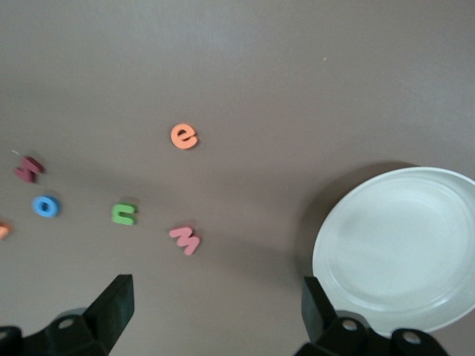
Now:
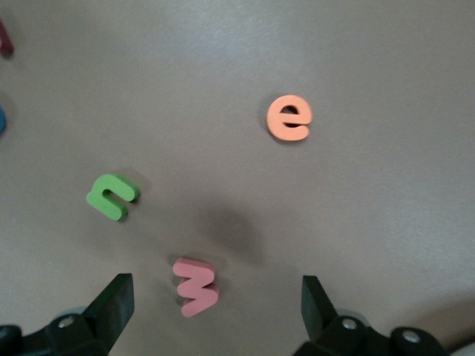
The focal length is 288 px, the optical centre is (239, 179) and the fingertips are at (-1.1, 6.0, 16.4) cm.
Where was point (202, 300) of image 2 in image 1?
[192, 244]
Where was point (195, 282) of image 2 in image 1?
[184, 237]
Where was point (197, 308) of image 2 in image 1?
[192, 248]
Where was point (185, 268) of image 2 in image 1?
[175, 232]
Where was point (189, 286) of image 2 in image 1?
[182, 240]
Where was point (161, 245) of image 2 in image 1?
[159, 226]
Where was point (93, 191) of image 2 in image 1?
[113, 215]
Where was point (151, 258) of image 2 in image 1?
[158, 234]
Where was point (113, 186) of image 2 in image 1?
[121, 209]
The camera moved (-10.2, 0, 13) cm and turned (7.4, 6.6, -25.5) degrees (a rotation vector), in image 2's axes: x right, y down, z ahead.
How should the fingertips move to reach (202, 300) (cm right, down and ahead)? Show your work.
Same point in image 1: (192, 244)
Lens distortion: small
Corrected for the turn = (192, 244) rotated by (-7.4, -6.6, 25.5) degrees = (122, 250)
Shift in x = 122 − 202 = -80 px
Pixels from centre = 122 − 239 = -117 px
Depth = (focal length × move right − pixels from centre × move ahead) ÷ shift = (288 × (-10.2) − (-117) × 13) ÷ (-80) = (-2937.6 − (-1521)) ÷ (-80) = -1416.6 ÷ (-80) = 17.7 cm
Right of the camera = (x − centre x) × depth ÷ focal length = (202 − 239) × 17.7 ÷ 288 = -2.3 cm
Down from the camera = (y − centre y) × depth ÷ focal length = (300 − 179) × 17.7 ÷ 288 = 7.4 cm
From the fingertips = (right, down, depth) − fingertips = (-2.3, 7.4, 17.7) − (-1.1, 6.0, 16.4) = (-1.2, 1.4, 1.3) cm
Between the fingers? maybe
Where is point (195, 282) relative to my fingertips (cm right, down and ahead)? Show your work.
Same point in image 1: (184, 237)
Lens distortion: small
Corrected for the turn = (184, 237) rotated by (-7.4, -6.6, 25.5) degrees = (118, 239)
Shift in x = 118 − 195 = -77 px
Pixels from centre = 118 − 239 = -121 px
Depth = (focal length × move right − pixels from centre × move ahead) ÷ shift = (288 × (-10.2) − (-121) × 13) ÷ (-77) = (-2937.6 − (-1573)) ÷ (-77) = -1364.6 ÷ (-77) = 17.7 cm
Right of the camera = (x − centre x) × depth ÷ focal length = (195 − 239) × 17.7 ÷ 288 = -2.7 cm
Down from the camera = (y − centre y) × depth ÷ focal length = (282 − 179) × 17.7 ÷ 288 = 6.3 cm
From the fingertips = (right, down, depth) − fingertips = (-2.7, 6.3, 17.7) − (-1.1, 6.0, 16.4) = (-1.6, 0.3, 1.3) cm
Between the fingers? maybe
